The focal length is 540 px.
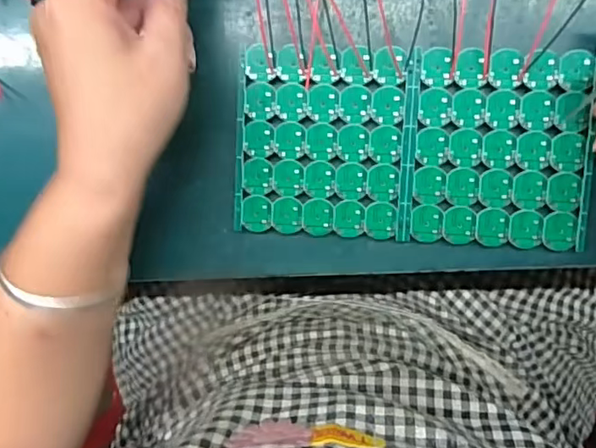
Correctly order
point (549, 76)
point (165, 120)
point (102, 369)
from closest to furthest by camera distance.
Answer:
1. point (165, 120)
2. point (549, 76)
3. point (102, 369)

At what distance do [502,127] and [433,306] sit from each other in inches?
7.16

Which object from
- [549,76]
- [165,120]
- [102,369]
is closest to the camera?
[165,120]

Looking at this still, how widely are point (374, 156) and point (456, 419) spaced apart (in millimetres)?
158

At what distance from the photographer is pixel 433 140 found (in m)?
0.308

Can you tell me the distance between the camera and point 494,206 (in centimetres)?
30.7

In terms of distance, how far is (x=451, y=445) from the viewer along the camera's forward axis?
0.257m

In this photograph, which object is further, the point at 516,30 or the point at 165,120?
the point at 516,30

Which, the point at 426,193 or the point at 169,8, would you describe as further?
the point at 426,193

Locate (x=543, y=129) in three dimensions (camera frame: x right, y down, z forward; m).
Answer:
(0.137, -0.053, 0.299)

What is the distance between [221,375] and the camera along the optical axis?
394 mm

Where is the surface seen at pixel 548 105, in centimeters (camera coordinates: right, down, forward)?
(13.9, -6.6, 29.7)

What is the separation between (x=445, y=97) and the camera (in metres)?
0.304

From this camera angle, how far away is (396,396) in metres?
0.319

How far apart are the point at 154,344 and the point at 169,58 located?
0.287 m

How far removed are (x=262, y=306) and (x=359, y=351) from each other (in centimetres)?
10.8

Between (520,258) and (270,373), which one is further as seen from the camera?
(270,373)

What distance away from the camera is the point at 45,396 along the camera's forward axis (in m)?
0.311

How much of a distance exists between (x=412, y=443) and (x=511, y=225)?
0.132 m

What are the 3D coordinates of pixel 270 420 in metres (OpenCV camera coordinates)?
(-0.014, 0.100, 0.279)

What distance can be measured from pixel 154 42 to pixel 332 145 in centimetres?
11.4

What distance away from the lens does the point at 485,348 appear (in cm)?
43.2

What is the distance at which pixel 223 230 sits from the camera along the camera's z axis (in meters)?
0.338
